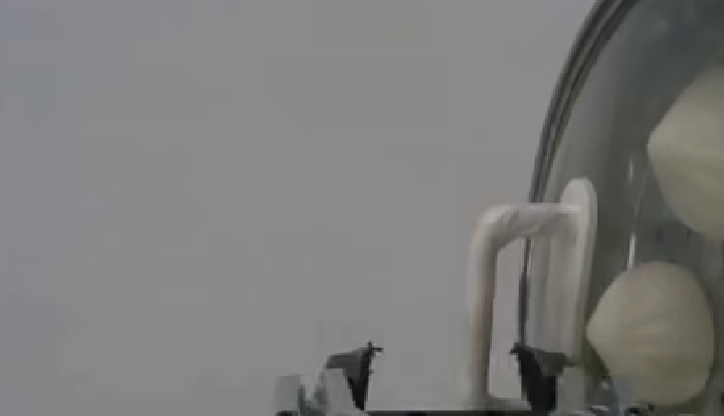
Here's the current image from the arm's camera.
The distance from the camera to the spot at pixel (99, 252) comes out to 53 centimeters.
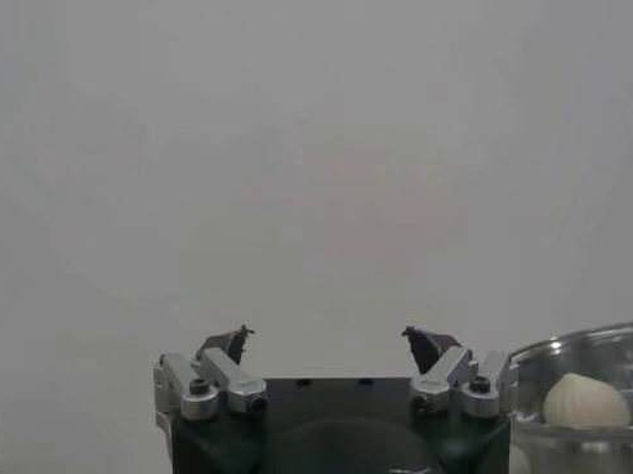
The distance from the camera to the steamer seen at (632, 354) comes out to 48 centimeters.
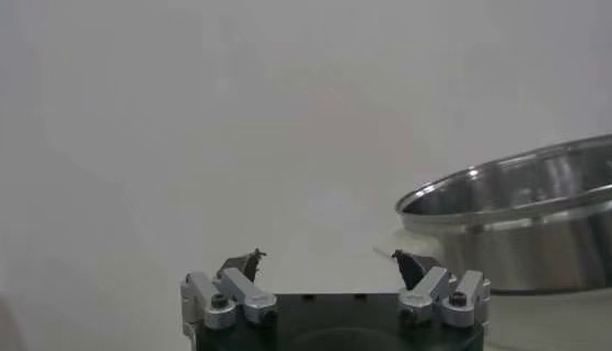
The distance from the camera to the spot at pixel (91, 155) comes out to 60 centimeters.
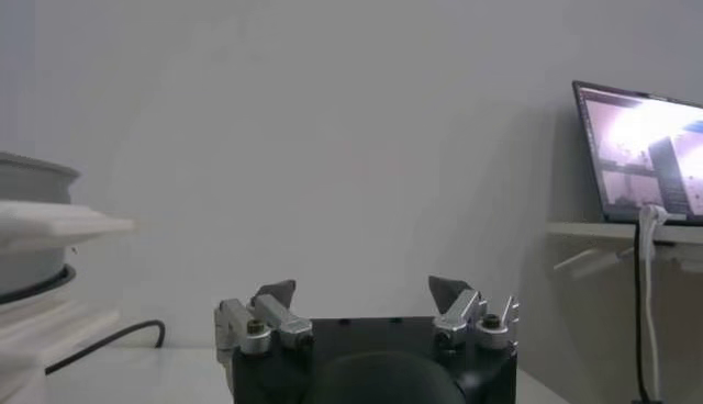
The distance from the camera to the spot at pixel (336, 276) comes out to 54 centimeters.
